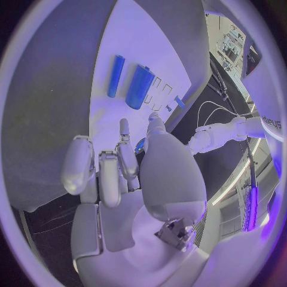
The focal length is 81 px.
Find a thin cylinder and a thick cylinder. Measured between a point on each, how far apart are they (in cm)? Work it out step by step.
Thin cylinder: pixel (114, 75), depth: about 9.2 cm
Thick cylinder: pixel (138, 86), depth: about 12.3 cm
Gap in the image plane: about 3.2 cm
Depth gap = 12.3 - 9.2 = 3.1 cm
Distance = sqrt(gap in the image plane^2 + depth gap^2) = sqrt(3.2^2 + 3.1^2) = 4.5 cm
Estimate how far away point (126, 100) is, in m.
0.145
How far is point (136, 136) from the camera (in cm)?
31.5
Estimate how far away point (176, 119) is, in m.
0.583
